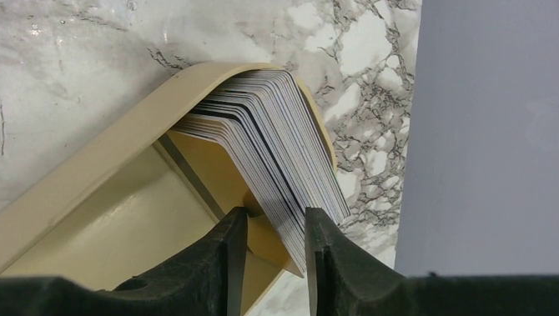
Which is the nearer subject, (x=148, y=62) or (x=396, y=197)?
(x=148, y=62)

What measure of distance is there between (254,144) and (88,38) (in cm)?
7.7

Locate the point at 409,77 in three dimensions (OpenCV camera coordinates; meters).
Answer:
(0.109, -0.067, 0.299)

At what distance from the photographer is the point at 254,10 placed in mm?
189

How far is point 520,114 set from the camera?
0.275 metres

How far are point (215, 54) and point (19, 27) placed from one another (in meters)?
0.078

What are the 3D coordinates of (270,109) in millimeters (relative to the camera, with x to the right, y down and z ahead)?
(-3, -18, 137)

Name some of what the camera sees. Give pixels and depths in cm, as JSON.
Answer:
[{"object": "tan box", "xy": [88, 167], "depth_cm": 12.7}]

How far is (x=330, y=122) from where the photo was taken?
249 mm

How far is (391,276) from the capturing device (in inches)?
3.01

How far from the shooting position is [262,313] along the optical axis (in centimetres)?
24.9

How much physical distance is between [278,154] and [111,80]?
7.6 cm

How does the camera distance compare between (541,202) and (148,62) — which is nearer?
(148,62)

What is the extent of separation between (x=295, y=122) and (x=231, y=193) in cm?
4.2

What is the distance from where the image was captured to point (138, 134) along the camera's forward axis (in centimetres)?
12.9

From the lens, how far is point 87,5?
141mm

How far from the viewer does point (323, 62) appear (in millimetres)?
230

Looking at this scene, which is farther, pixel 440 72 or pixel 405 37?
pixel 440 72
